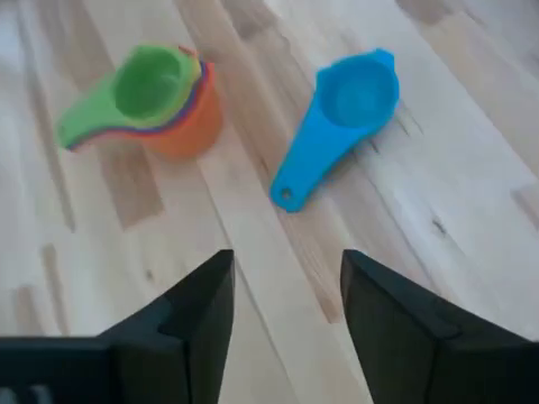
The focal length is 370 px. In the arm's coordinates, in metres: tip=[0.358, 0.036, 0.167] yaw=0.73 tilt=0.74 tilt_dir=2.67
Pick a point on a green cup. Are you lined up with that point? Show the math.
Green cup: at (139, 88)
Going straight down, the gripper lands at: (344, 304)
Error right in the picture ≈ -0.146 m
Error up in the picture ≈ 0.168 m
Picture right, in the arm's axes = (cos(yaw), sin(yaw)) = (cos(0.73), sin(0.73)) = (0.745, 0.667)
Picture up, in the arm's axes = (-sin(yaw), cos(yaw)) = (-0.667, 0.745)
Move = error right × picture right + error up × picture up = -0.146 × (0.745, 0.667) + 0.168 × (-0.667, 0.745) = (-0.221, 0.028) m
New position = tip + move = (0.358, 0.036) + (-0.221, 0.028) = (0.137, 0.064) m
Length of the move = √((-0.221)² + 0.028²) = 0.223 m
Lined up (within 0.02 m)? 0.223 ≥ 0.02, so no
